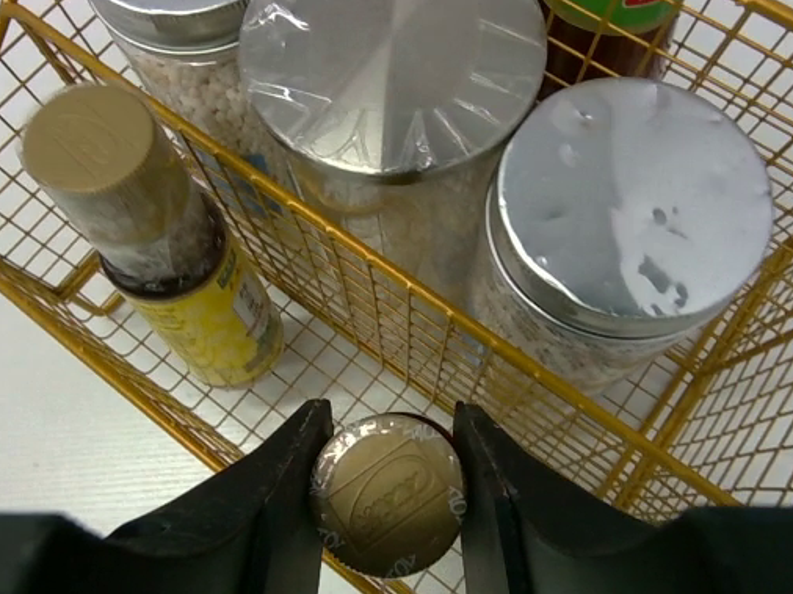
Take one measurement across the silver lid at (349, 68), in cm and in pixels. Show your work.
Actual span ≈ 6.5 cm
Opposite edges: (242, 68), (543, 68)
Span in pixels = 543 - 242 = 301 px
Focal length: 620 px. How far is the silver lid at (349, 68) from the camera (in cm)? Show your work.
Distance = focal length * actual span / span in pixels = 620 * 6.5 / 301 = 13.4 cm
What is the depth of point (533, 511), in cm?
8.0
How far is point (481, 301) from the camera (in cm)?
16.0
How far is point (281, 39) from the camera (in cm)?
13.5
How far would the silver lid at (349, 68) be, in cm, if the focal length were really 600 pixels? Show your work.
Distance = focal length * actual span / span in pixels = 600 * 6.5 / 301 = 13.0 cm
